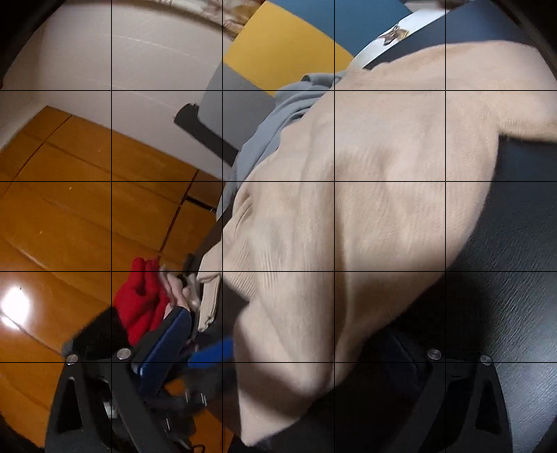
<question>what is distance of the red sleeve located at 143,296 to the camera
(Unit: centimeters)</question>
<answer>44.9</answer>
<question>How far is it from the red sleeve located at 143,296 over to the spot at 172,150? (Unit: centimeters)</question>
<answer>135.0</answer>
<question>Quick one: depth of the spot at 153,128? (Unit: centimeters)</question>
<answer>120.4</answer>
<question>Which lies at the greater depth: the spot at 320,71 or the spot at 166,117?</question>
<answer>spot at 166,117</answer>
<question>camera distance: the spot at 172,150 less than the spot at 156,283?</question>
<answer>Nope</answer>
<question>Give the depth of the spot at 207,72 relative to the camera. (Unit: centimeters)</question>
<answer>89.2</answer>
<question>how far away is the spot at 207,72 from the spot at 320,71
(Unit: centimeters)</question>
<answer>68.8</answer>
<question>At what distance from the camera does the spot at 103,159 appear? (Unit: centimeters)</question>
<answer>106.1</answer>
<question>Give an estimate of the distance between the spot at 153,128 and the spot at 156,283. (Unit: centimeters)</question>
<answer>132.9</answer>
